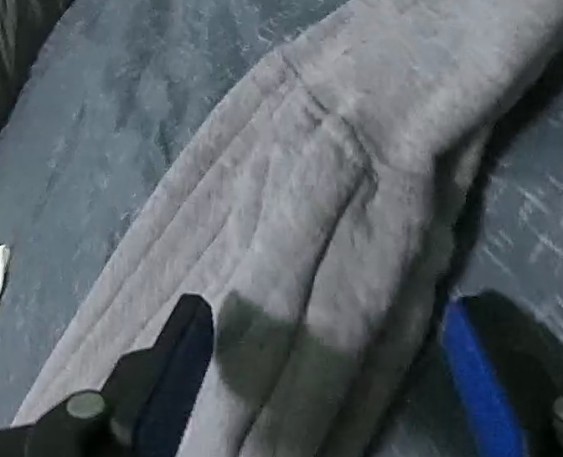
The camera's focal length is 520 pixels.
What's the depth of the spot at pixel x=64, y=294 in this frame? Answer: 322 millimetres
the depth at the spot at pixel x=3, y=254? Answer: 441 millimetres
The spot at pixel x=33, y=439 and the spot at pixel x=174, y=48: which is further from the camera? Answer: the spot at pixel x=174, y=48
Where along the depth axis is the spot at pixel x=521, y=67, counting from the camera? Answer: 111 millimetres
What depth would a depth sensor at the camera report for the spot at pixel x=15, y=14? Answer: 596 millimetres
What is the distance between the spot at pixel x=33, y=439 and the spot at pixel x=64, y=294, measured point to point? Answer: 271 millimetres
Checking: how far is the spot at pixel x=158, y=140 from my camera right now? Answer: 292 millimetres
